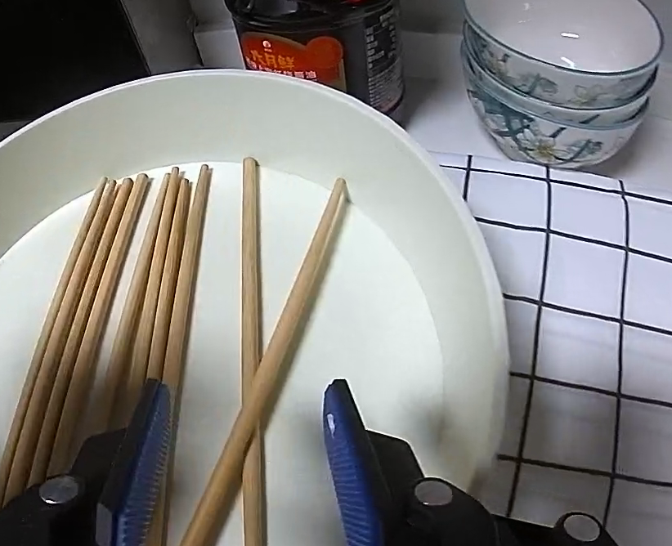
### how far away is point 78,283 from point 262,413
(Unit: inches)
4.8

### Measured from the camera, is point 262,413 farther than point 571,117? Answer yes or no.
No

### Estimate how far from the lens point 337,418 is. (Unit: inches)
4.2

